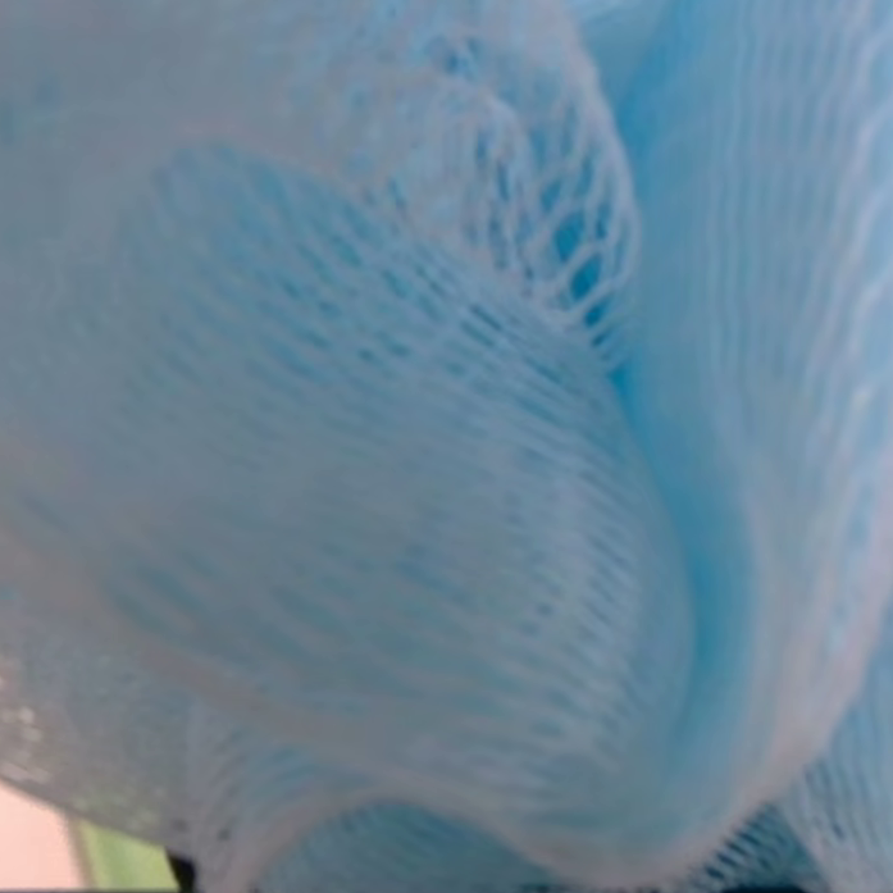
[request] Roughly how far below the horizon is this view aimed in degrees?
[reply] 74
